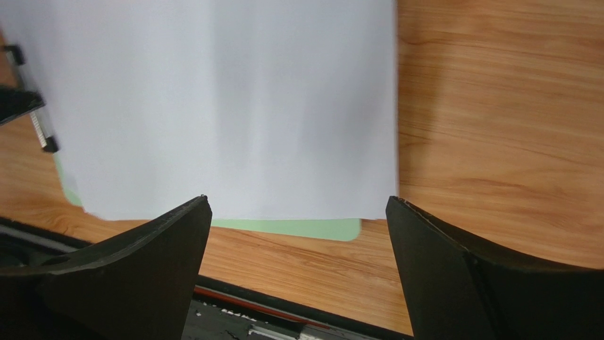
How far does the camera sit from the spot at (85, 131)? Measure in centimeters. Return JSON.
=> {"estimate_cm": 28.6}
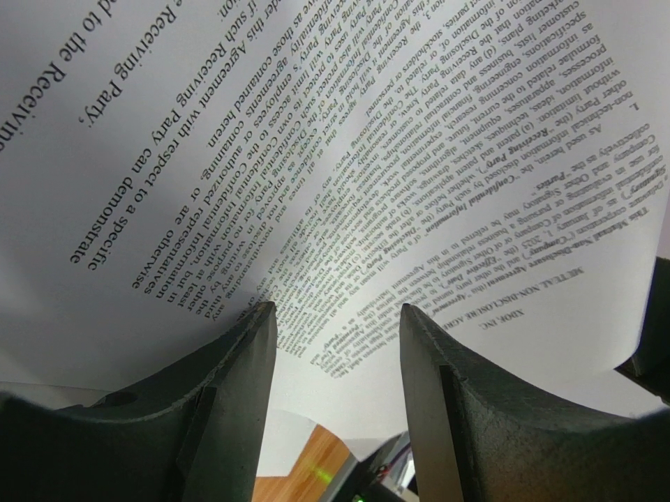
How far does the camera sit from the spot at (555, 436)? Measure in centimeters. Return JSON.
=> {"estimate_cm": 4.4}
